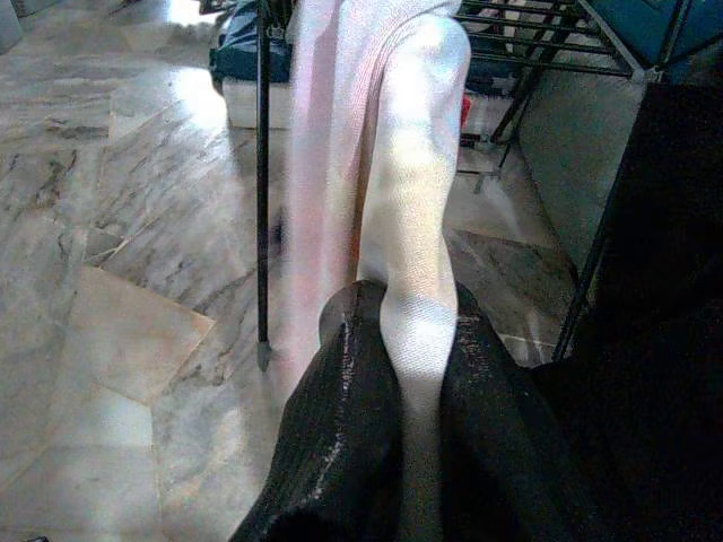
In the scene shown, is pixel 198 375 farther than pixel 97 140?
No

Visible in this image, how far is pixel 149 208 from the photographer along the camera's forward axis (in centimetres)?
103.9

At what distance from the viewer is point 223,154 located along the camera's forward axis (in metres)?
1.185

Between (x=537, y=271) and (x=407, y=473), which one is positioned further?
(x=537, y=271)

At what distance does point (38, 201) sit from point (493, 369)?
4.010 feet

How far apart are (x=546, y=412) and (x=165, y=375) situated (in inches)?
33.15

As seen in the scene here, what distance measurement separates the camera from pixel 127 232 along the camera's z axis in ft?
3.238

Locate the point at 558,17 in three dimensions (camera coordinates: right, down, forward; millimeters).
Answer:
(388, -498, 908)

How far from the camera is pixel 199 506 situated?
26.33 inches

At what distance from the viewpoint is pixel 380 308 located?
0.232 feet

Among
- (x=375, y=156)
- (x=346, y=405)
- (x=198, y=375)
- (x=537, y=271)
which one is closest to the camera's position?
(x=346, y=405)

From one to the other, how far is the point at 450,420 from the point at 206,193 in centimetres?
111.4

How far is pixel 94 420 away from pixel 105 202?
0.518 meters

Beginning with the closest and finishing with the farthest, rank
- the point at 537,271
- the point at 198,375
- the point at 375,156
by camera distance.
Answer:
the point at 375,156
the point at 198,375
the point at 537,271

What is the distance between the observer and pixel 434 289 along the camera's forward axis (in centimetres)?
6.7

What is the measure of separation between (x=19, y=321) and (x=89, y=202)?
31.4cm

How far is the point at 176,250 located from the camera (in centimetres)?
96.9

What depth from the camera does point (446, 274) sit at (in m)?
0.070

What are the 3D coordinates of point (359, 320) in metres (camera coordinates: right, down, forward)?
(-0.001, 0.008, 0.068)

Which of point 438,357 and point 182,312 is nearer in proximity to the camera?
point 438,357

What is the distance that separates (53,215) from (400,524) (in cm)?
117.0

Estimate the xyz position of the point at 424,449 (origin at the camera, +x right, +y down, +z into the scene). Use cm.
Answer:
(0.8, 2.5, 6.3)

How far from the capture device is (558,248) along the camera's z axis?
1.064 metres
